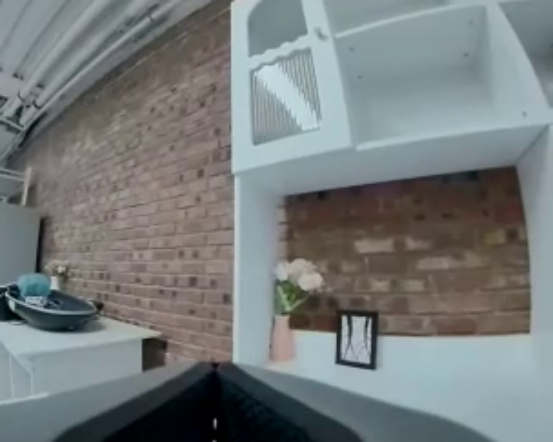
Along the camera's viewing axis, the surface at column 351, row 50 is 27.7 in out.
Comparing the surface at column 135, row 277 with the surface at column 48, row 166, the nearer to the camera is the surface at column 135, row 277.
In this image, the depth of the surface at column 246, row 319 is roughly 27.3 in.
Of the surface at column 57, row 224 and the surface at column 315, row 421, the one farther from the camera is the surface at column 57, row 224.
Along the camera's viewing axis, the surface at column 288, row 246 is 38.0 in out.
